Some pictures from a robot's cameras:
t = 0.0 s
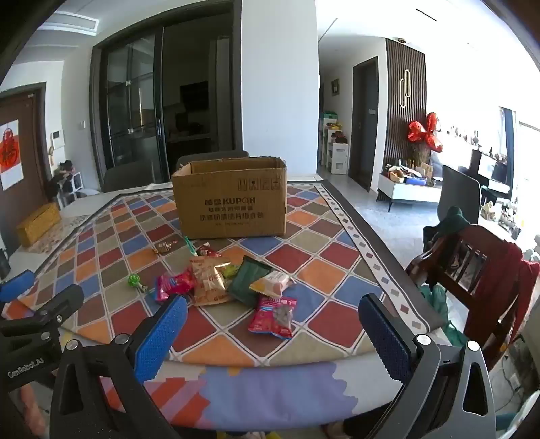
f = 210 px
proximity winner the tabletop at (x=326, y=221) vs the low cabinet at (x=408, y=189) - The tabletop
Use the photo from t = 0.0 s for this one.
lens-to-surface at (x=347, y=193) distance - 2807 mm
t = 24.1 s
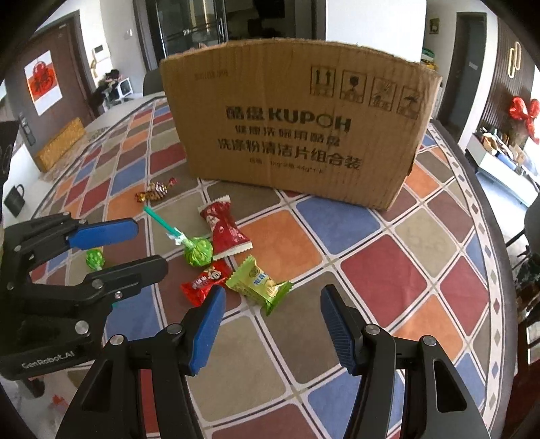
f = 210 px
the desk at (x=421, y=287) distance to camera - 149 mm
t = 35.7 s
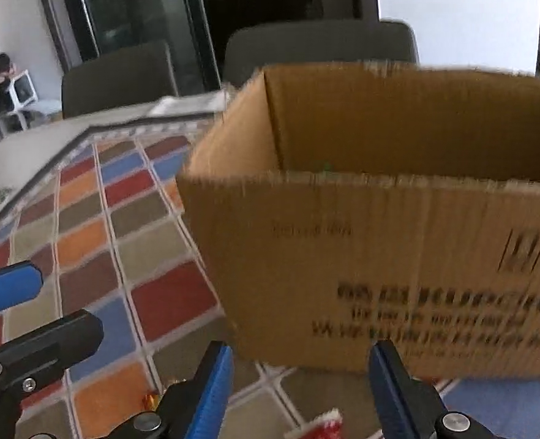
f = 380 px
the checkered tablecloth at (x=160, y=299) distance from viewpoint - 313 mm
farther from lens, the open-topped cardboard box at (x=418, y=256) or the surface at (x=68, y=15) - The surface at (x=68, y=15)
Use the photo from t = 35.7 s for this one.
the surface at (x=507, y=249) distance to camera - 127 mm
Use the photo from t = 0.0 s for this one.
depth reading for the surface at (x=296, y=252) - 411 mm
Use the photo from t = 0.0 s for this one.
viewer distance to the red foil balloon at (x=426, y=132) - 1929 mm
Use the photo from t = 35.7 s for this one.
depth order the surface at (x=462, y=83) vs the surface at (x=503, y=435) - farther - The surface at (x=462, y=83)
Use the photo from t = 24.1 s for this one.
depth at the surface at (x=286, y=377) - 120 mm
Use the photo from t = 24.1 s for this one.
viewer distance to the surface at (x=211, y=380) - 119 mm
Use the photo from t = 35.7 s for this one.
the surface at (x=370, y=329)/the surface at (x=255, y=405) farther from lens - The surface at (x=255, y=405)
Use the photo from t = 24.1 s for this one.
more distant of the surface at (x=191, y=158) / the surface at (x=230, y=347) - The surface at (x=191, y=158)
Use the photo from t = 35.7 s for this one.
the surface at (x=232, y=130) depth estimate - 209 mm
